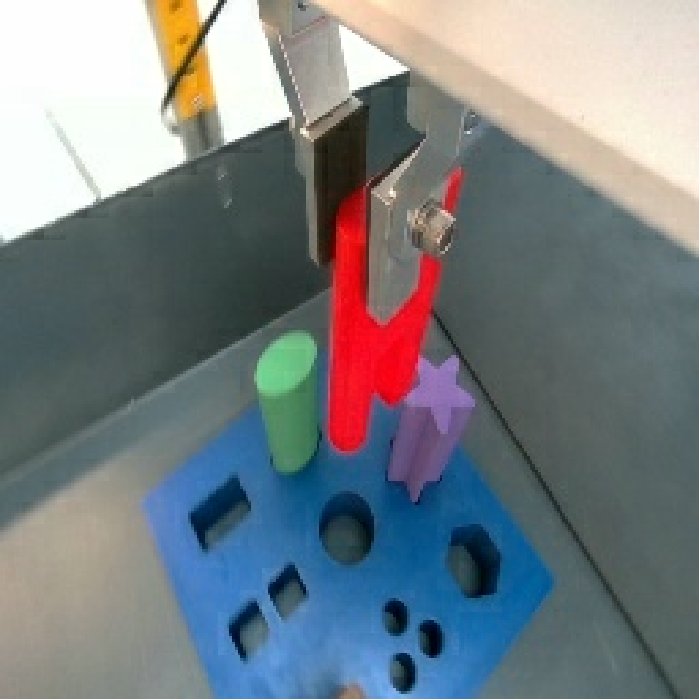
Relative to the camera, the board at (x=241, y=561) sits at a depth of three hundred fourteen millimetres.
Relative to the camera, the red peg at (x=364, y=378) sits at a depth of one hundred eighty-one millimetres.
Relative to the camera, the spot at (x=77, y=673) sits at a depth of three hundred twenty-four millimetres.
